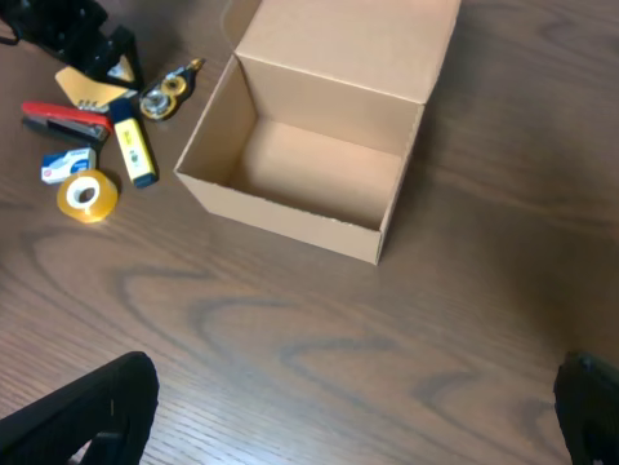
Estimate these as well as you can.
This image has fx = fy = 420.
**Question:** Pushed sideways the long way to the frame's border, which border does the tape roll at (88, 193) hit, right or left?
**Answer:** right

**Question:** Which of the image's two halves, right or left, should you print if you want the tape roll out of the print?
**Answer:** right

